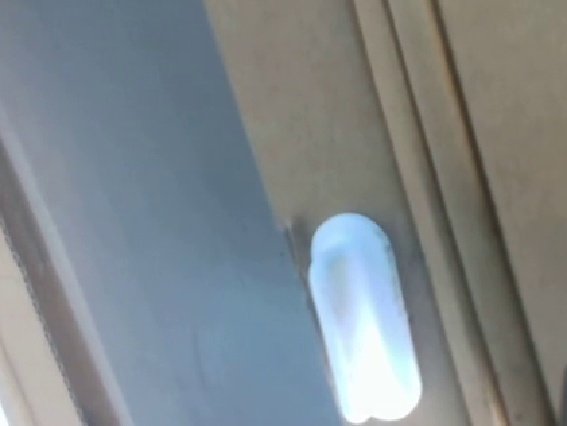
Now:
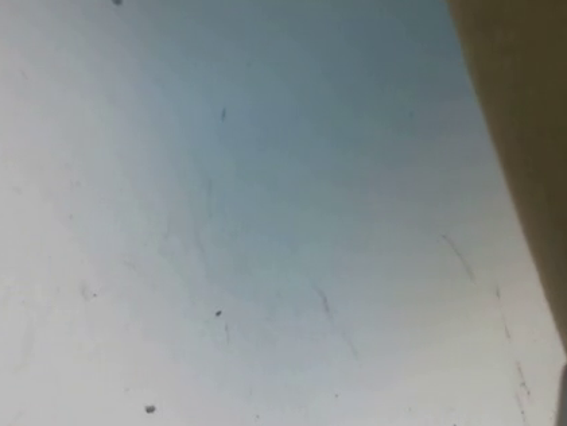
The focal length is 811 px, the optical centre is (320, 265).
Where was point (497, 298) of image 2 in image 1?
out of view
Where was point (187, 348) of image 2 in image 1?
out of view
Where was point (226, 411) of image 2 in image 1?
out of view
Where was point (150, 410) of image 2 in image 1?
out of view
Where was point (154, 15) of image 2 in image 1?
out of view
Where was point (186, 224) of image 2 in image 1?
out of view
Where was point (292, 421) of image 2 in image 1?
out of view
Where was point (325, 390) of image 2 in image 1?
out of view
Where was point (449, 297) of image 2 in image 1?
out of view
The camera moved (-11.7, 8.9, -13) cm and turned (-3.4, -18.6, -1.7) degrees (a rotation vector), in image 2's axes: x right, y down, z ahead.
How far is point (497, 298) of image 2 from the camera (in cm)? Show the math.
In image 1: out of view, so can't triangulate
Depth by eye ~ 33.9 cm
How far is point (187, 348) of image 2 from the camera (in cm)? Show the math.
In image 1: out of view, so can't triangulate
Depth by eye ~ 25.6 cm
